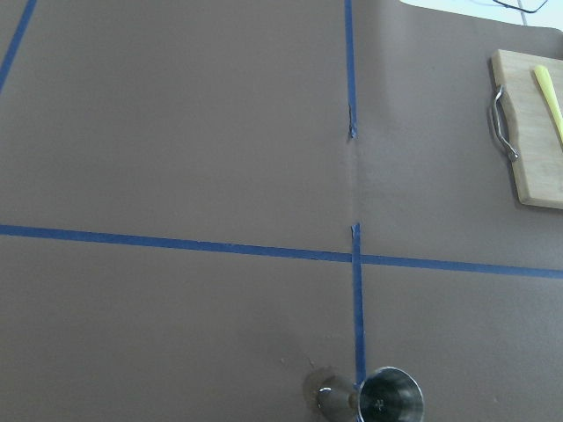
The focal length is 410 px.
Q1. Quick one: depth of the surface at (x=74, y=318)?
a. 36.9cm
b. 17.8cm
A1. a. 36.9cm

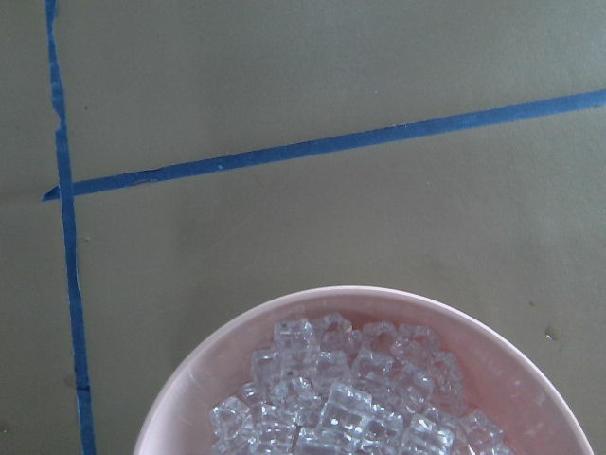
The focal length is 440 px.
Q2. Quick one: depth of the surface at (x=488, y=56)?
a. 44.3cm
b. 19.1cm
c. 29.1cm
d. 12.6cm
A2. c. 29.1cm

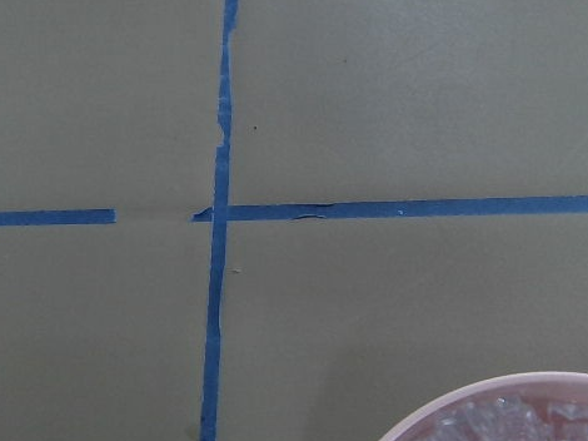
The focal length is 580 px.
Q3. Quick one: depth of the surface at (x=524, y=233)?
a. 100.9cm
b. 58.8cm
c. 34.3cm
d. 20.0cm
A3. c. 34.3cm

